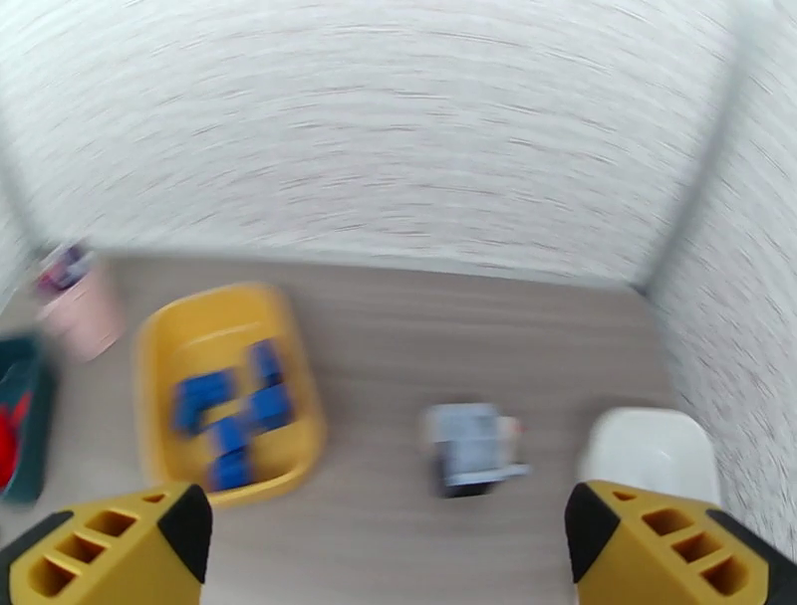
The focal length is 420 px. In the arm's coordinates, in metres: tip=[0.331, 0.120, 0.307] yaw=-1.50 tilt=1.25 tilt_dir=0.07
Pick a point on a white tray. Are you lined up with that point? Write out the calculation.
White tray: pixel (648, 453)
Where the gripper would land, going straight down: (393, 598)
Offset right in the picture ~ 0.295 m
Offset up in the picture ~ 0.127 m
Picture right, in the arm's axes = (cos(yaw), sin(yaw)) = (cos(-1.50), sin(-1.50)) = (0.071, -0.997)
Picture up, in the arm's axes = (-sin(yaw), cos(yaw)) = (0.997, 0.071)
Move = offset right * picture right + offset up * picture up = 0.295 * (0.071, -0.997) + 0.127 * (0.997, 0.071) = (0.148, -0.285) m
New position = tip + move = (0.331, 0.120) + (0.148, -0.285) = (0.479, -0.165) m
Distance to move = sqrt(0.148**2 + (-0.285)**2) = 0.321 m
Lined up (within 0.02 m)? 0.321 >= 0.02, so no
